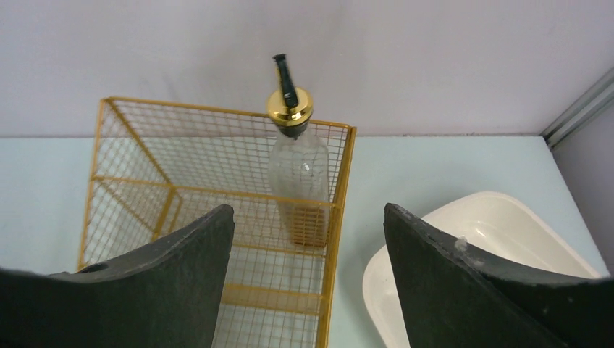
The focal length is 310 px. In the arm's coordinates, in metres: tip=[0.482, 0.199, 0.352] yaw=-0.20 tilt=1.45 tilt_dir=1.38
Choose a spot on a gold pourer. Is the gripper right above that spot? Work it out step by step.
Gold pourer: pixel (290, 101)
Spot straight below the gripper: (313, 317)
Error right in the picture ≈ -0.013 m
Error up in the picture ≈ 0.088 m
Picture right, in the arm's axes = (cos(yaw), sin(yaw)) = (cos(-0.20), sin(-0.20)) = (0.980, -0.199)
Picture up, in the arm's axes = (-sin(yaw), cos(yaw)) = (0.199, 0.980)
Move = error right × picture right + error up × picture up = -0.013 × (0.980, -0.199) + 0.088 × (0.199, 0.980) = (0.005, 0.089) m
New position = tip + move = (0.482, 0.199) + (0.005, 0.089) = (0.487, 0.288) m
Length of the move = √(0.005² + 0.089²) = 0.089 m
Lined up (within 0.02 m)? 0.089 ≥ 0.02, so no
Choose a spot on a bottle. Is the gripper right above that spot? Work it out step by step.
Bottle: pixel (299, 154)
Spot straight below the gripper: (313, 317)
Error right in the picture ≈ -0.011 m
Error up in the picture ≈ 0.094 m
Picture right, in the arm's axes = (cos(yaw), sin(yaw)) = (cos(-0.20), sin(-0.20)) = (0.980, -0.199)
Picture up, in the arm's axes = (-sin(yaw), cos(yaw)) = (0.199, 0.980)
Move = error right × picture right + error up × picture up = -0.011 × (0.980, -0.199) + 0.094 × (0.199, 0.980) = (0.008, 0.094) m
New position = tip + move = (0.482, 0.199) + (0.008, 0.094) = (0.490, 0.293) m
Length of the move = √(0.008² + 0.094²) = 0.094 m
Lined up (within 0.02 m)? 0.094 ≥ 0.02, so no
